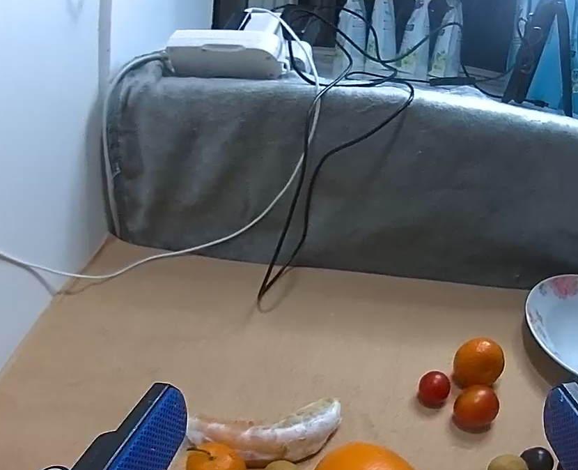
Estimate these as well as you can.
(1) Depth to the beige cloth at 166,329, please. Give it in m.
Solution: 0.36 m
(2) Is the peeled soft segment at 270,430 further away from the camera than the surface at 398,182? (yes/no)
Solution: no
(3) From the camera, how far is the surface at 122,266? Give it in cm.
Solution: 45 cm
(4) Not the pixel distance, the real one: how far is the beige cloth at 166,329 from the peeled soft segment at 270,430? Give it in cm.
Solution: 16 cm
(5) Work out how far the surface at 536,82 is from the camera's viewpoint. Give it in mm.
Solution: 558 mm
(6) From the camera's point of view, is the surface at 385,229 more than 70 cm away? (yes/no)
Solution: no
